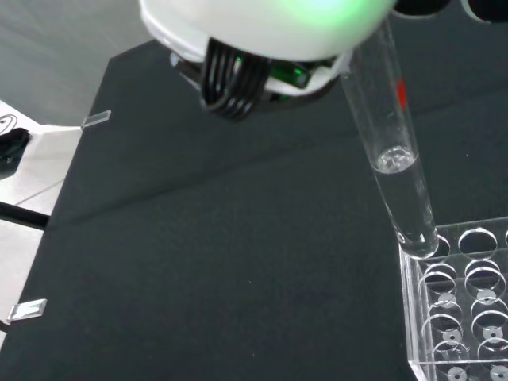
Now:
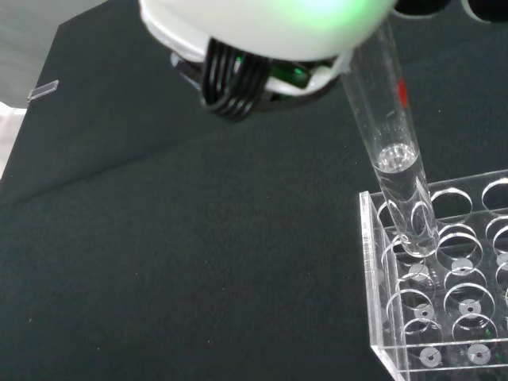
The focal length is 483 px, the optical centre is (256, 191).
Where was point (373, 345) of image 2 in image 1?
[410, 360]
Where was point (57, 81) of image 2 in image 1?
[109, 111]
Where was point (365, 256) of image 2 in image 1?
[403, 284]
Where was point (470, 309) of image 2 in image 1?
[493, 335]
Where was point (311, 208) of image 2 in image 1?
[348, 237]
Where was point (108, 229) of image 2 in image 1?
[159, 249]
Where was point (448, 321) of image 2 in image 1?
[474, 344]
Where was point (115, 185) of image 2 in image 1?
[165, 209]
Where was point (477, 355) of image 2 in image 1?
[499, 375]
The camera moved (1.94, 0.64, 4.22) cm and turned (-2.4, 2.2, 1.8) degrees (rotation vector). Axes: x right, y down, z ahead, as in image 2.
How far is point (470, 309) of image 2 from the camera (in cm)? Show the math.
Match in image 1: (493, 335)
Lens distortion: small
Corrected for the turn = (493, 335) rotated by (2.4, -2.2, -1.8) degrees = (472, 304)
Parallax in y = 304 - 309 = -5 px, too small to triangulate
Estimated depth ≈ 25.8 cm
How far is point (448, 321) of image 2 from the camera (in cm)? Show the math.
Match in image 1: (474, 344)
Lens distortion: small
Corrected for the turn = (474, 344) rotated by (2.4, -2.2, -1.8) degrees = (454, 313)
Parallax in y = 313 - 321 = -8 px, too small to triangulate
Estimated depth ≈ 25.9 cm
